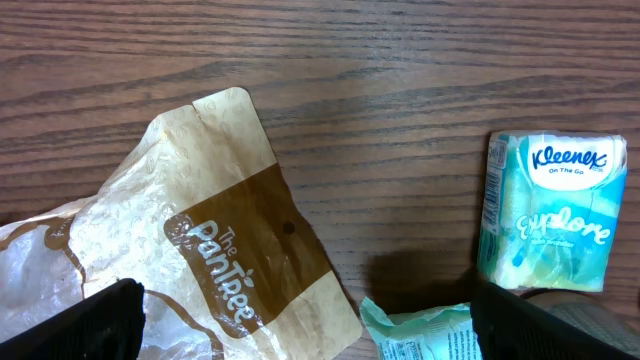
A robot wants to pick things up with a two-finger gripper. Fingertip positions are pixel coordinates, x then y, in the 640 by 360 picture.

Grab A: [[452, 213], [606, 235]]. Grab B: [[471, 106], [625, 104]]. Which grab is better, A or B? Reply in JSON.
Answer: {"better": "A", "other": "slips"}

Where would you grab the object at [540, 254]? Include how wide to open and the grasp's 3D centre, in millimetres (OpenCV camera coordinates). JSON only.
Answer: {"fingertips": [[445, 202], [626, 189]], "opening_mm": 89, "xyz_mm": [111, 9, 164]}

